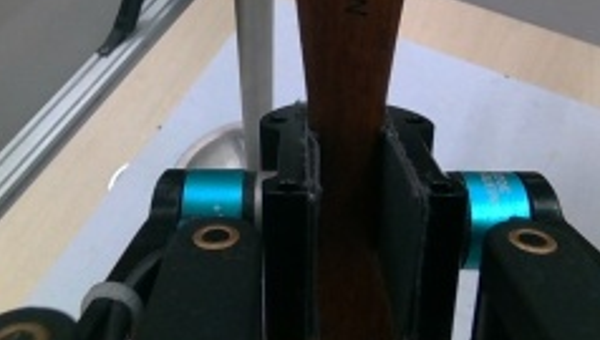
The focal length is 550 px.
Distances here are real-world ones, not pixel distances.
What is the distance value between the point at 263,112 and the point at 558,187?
26.9 cm

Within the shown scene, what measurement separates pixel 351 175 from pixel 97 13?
146.3 cm

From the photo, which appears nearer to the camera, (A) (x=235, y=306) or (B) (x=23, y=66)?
(A) (x=235, y=306)

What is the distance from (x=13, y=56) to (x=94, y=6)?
9.66 inches

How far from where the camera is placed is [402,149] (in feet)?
0.30

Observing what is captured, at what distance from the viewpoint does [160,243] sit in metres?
0.08

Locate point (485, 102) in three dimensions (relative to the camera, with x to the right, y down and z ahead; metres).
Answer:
(0.167, -0.062, 0.494)

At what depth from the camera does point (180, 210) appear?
0.08m

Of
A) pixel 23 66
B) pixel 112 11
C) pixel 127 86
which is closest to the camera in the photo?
pixel 127 86

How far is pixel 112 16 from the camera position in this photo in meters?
1.39

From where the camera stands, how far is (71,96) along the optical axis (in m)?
1.24

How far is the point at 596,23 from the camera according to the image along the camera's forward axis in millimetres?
1472

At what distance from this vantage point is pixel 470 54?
1.769 feet

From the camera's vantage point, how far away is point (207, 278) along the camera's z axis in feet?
0.20

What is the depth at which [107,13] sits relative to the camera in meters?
1.40

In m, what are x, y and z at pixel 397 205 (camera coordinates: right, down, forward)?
(0.016, 0.006, 0.090)

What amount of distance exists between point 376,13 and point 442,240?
36 mm

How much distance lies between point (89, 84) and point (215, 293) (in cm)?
131.7

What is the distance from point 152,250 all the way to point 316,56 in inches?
1.58

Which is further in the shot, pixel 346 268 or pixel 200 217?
pixel 346 268

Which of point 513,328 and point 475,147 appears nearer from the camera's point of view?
point 513,328

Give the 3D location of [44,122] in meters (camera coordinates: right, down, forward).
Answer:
(-0.571, -0.107, 1.198)

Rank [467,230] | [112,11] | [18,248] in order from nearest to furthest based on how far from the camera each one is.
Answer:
1. [467,230]
2. [18,248]
3. [112,11]
